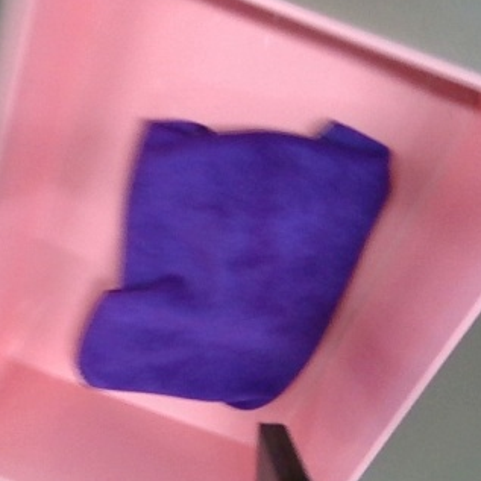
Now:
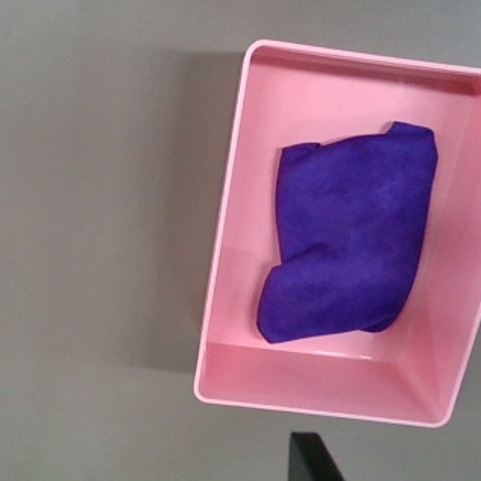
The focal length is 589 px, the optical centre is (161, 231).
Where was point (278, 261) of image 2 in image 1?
[118, 283]
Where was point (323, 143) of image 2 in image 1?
[214, 129]
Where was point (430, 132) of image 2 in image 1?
[385, 153]
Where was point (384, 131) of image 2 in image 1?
[314, 133]
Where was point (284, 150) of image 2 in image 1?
[148, 125]
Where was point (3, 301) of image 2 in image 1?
out of view
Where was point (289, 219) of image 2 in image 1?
[138, 230]
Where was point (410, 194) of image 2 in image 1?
[329, 241]
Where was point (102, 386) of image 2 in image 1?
out of view
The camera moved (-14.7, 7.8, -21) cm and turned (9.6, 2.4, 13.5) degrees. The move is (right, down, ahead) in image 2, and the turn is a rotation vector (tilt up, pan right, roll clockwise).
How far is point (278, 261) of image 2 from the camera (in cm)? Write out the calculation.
In image 1: (118, 283)
Lens distortion: small
With the camera's turn undone = (118, 283) rotated by (-9.6, -2.4, -13.5) degrees = (117, 396)
Shift in x = 117 - 278 = -161 px
Pixels from centre = 117 - 161 = -44 px
Depth = (focal length * move right - pixels from centre * move ahead) / shift = (589 * (-14.7) - (-44) * (-21)) / (-161) = (-8658.3 - 924) / (-161) = -9582.3 / (-161) = 59.5 cm
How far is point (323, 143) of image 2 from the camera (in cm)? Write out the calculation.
In image 1: (214, 129)
Lens distortion: small
With the camera's turn undone = (214, 129) rotated by (-9.6, -2.4, -13.5) degrees = (175, 221)
Shift in x = 175 - 323 = -148 px
Pixels from centre = 175 - 161 = 14 px
Depth = (focal length * move right - pixels from centre * move ahead) / shift = (589 * (-14.7) - 14 * (-21)) / (-148) = (-8658.3 - (-294)) / (-148) = -8364.3 / (-148) = 56.5 cm
